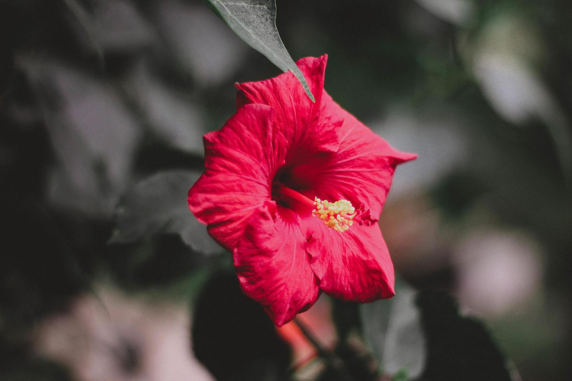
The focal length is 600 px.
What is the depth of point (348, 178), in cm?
28.7
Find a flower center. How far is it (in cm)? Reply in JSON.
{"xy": [320, 210], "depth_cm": 26.9}
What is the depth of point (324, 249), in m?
0.261
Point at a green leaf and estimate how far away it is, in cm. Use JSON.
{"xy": [162, 212], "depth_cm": 28.9}
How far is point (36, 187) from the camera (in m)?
0.344
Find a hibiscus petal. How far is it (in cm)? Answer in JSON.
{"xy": [237, 172], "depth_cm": 24.2}
